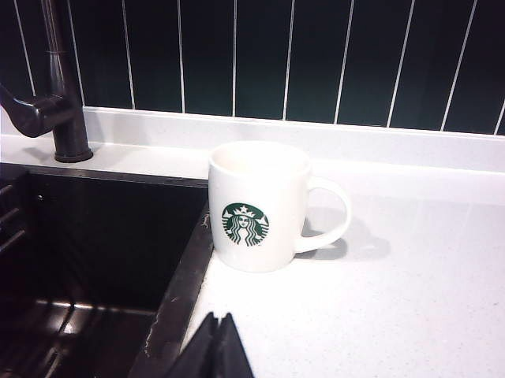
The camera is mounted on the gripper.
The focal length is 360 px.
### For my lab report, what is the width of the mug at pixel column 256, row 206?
Approximately 0.116 metres

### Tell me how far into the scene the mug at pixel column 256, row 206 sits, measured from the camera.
Approximately 0.273 metres

